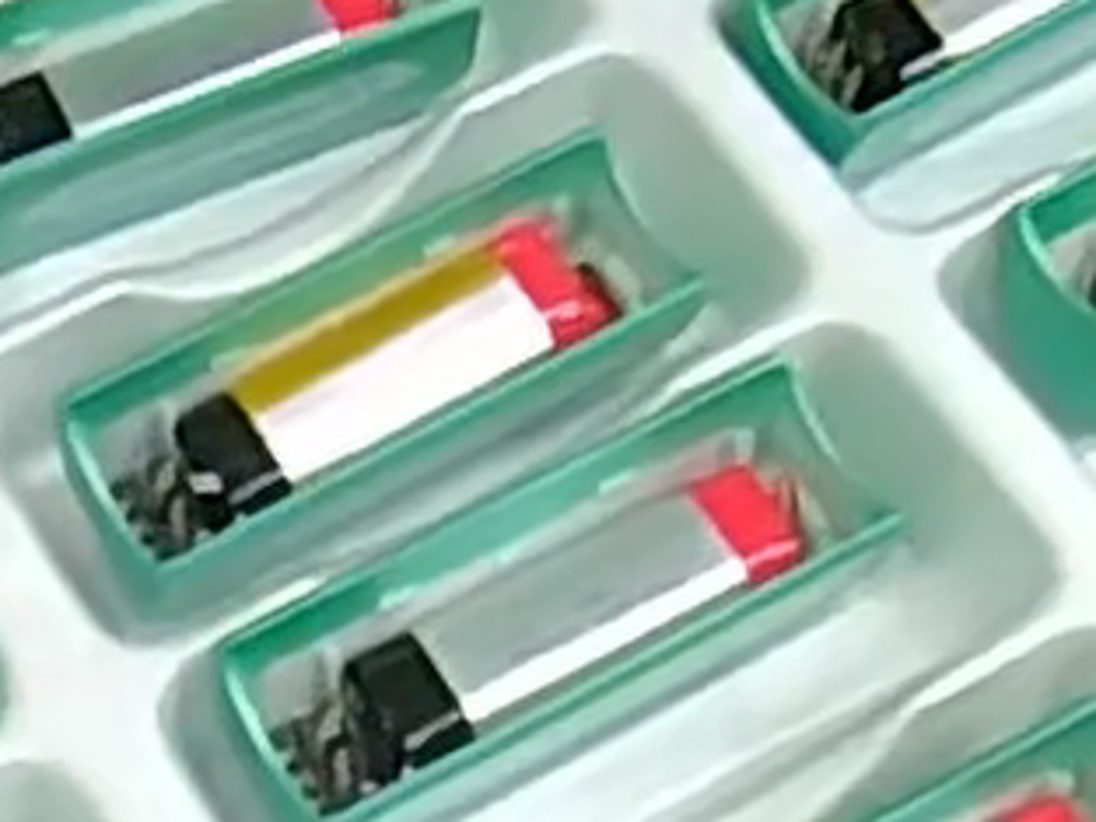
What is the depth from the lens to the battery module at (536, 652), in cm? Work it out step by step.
Edges: (280, 761), (796, 485)
Actual span parallel to the image plane: about 7.0 cm
Apparent span = sqrt((796 - 280)^2 + (761 - 485)^2) = 585 px
Focal length: about 2530 px
Depth = focal length * actual span / apparent span = 2530 * 7.0 / 585 = 30.3 cm
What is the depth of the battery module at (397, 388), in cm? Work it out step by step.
Edges: (119, 506), (583, 260)
Actual span parallel to the image plane: about 6.6 cm
Apparent span = sqrt((583 - 119)^2 + (506 - 260)^2) = 525 px
Depth = focal length * actual span / apparent span = 2530 * 6.6 / 525 = 31.8 cm
